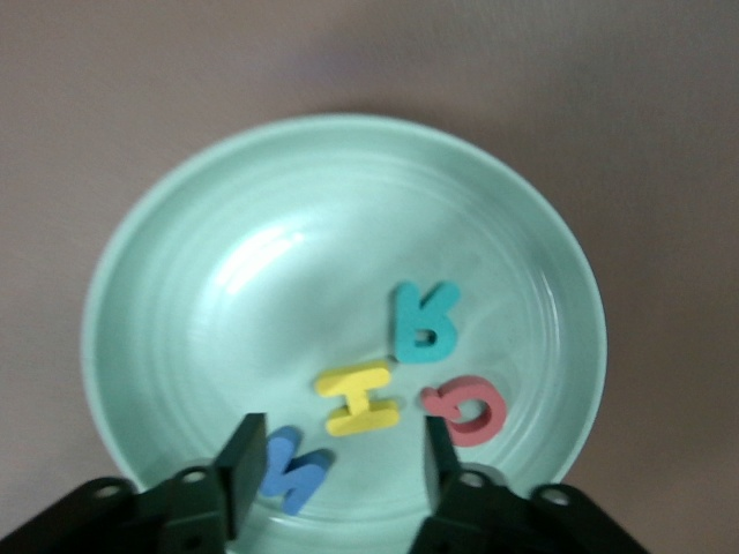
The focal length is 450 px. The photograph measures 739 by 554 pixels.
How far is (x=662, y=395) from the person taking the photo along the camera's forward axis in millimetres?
208

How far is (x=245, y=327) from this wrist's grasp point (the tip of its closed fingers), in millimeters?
66

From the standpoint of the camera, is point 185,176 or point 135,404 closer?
point 185,176

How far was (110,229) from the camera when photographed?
7.04 inches

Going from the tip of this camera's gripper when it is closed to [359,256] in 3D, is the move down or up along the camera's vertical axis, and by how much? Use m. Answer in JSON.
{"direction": "up", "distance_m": 0.072}

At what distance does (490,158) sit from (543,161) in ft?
0.125

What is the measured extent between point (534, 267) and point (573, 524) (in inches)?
4.03

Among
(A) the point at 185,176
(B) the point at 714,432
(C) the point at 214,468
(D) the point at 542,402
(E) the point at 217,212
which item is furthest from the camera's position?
(B) the point at 714,432

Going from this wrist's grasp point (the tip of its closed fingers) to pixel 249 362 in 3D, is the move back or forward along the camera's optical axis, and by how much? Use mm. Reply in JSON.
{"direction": "forward", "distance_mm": 30}

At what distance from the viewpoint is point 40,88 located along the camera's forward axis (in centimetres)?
16.3

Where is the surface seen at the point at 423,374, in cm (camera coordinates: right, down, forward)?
(2.2, 4.1, 19.7)

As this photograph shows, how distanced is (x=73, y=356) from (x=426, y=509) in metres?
0.176

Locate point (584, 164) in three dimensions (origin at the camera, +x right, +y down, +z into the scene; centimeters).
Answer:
(8.3, -4.6, 17.5)

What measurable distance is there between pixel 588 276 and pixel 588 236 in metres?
0.029

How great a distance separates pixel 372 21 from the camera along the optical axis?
159 mm

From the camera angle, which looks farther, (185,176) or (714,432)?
(714,432)

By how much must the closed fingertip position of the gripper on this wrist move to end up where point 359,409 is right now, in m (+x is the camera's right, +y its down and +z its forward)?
(0.005, -0.007, 0.028)

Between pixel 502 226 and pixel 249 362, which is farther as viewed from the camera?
pixel 249 362

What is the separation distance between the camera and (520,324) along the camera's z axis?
0.189 metres

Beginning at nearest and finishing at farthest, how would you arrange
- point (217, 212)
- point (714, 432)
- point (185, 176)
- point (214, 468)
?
point (214, 468) → point (185, 176) → point (217, 212) → point (714, 432)

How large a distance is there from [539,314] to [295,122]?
122 mm

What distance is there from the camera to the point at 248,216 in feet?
0.567

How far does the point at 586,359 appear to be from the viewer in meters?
0.178

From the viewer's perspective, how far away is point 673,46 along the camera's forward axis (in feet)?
0.536

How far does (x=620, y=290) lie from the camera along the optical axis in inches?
7.55

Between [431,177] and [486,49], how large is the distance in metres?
0.050

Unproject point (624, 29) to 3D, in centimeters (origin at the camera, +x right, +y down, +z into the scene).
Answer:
(9.1, -9.2, 16.1)
